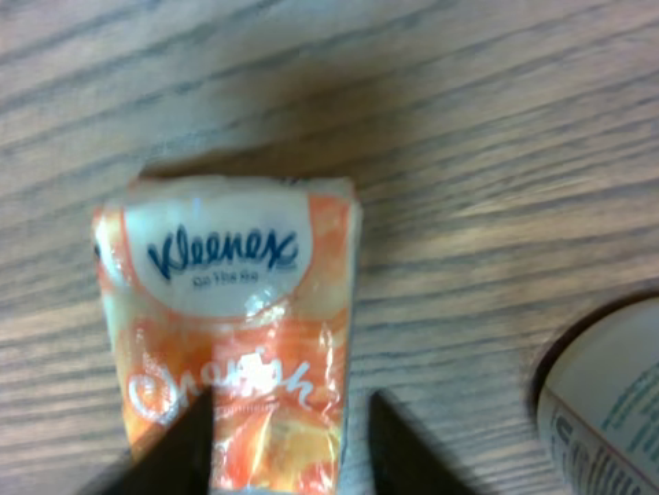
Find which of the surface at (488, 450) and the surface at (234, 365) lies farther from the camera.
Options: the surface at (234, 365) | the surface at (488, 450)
the surface at (488, 450)
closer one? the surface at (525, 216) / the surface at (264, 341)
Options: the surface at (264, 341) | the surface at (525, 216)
the surface at (264, 341)
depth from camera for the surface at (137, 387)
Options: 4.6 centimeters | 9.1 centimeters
9.1 centimeters
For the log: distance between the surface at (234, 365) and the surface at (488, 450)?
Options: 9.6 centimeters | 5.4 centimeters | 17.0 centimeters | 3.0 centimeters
9.6 centimeters
